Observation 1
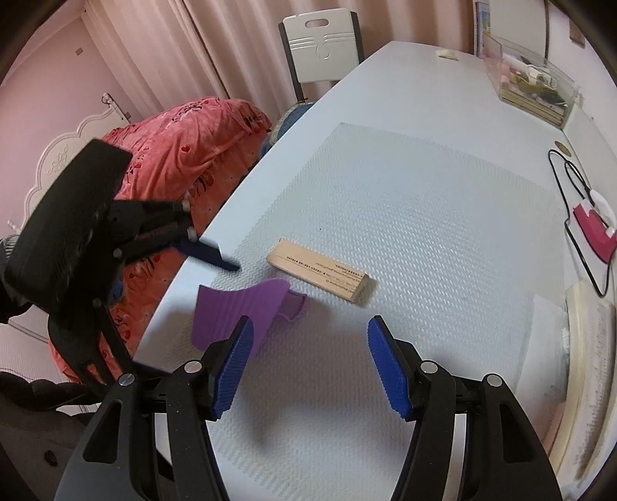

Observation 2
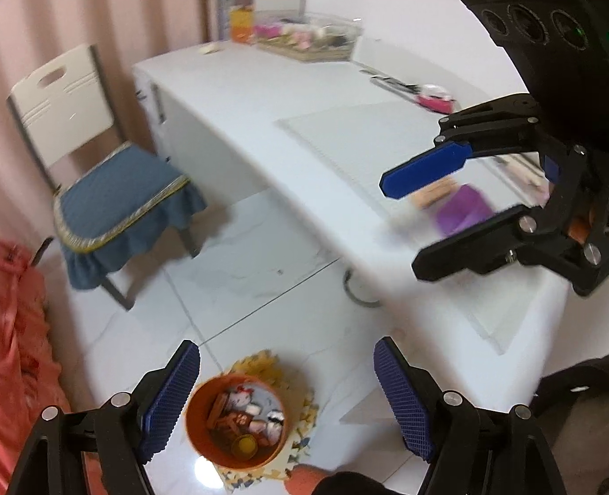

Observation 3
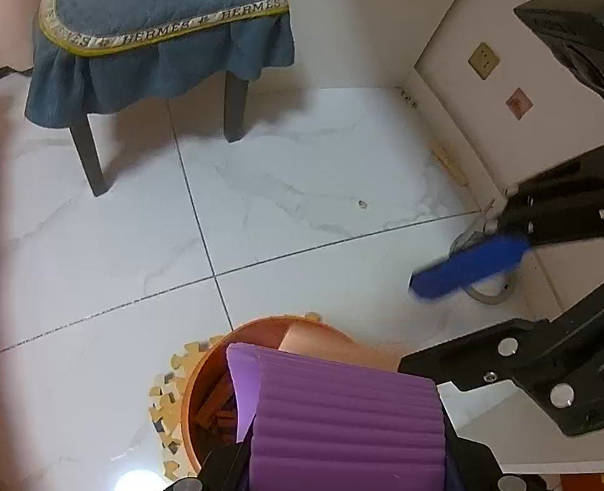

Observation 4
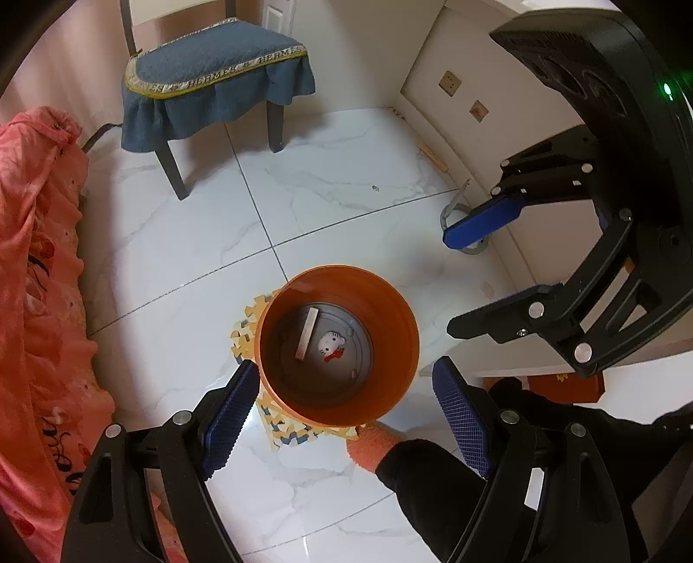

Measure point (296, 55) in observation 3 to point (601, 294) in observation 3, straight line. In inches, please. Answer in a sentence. The Euclidean distance from point (296, 55) in observation 3 to point (601, 294) in observation 3 measures 41.1 inches.
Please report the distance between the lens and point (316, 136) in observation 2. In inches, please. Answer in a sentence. The distance between the lens and point (316, 136) in observation 2 is 14.9 inches.
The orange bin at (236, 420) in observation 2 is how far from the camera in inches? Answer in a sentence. The distance from the camera to the orange bin at (236, 420) in observation 2 comes out to 24.5 inches.
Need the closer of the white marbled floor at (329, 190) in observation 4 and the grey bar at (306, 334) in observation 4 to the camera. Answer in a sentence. When the white marbled floor at (329, 190) in observation 4 and the grey bar at (306, 334) in observation 4 are compared by distance to the camera, the closer is the grey bar.
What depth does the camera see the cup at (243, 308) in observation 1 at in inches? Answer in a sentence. In camera coordinates, the cup at (243, 308) in observation 1 has a depth of 6.8 inches.
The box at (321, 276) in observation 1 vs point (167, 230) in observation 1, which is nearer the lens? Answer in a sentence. Between the box at (321, 276) in observation 1 and point (167, 230) in observation 1, the one that comes first in depth is point (167, 230) in observation 1.
